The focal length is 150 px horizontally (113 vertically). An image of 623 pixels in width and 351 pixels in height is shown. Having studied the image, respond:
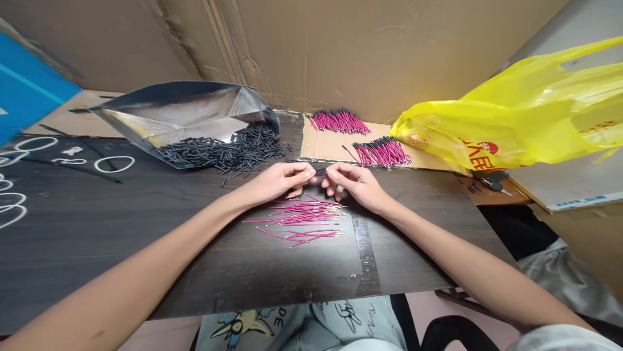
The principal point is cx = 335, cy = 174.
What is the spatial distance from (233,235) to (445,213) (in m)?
0.370

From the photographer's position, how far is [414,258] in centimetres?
24.0

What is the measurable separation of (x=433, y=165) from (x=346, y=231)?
296mm

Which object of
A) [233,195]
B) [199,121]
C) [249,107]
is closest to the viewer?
[233,195]

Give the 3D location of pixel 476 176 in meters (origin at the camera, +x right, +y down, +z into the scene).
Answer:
(0.372, 0.008, 0.405)

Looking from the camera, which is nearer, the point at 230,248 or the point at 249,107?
the point at 230,248

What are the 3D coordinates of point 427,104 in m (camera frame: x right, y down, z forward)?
(0.209, -0.210, 0.352)

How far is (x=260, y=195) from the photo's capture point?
0.203 meters

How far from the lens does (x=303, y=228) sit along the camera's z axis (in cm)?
24.0

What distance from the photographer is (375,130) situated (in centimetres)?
43.8

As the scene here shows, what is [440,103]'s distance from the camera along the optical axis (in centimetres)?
32.6

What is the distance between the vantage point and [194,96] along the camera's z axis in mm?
256

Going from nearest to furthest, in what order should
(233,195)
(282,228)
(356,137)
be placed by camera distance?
(233,195), (282,228), (356,137)

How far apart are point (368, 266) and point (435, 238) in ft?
0.359

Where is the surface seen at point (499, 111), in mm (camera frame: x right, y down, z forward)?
(234, -120, 220)

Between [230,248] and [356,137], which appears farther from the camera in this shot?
[356,137]

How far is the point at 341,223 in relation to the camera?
255 mm

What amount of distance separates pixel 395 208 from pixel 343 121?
1.034ft

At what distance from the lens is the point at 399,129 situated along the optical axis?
0.427 m

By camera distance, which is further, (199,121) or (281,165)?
(199,121)

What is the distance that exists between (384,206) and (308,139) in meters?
0.265

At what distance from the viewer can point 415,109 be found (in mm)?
387

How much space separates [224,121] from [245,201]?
0.250 metres
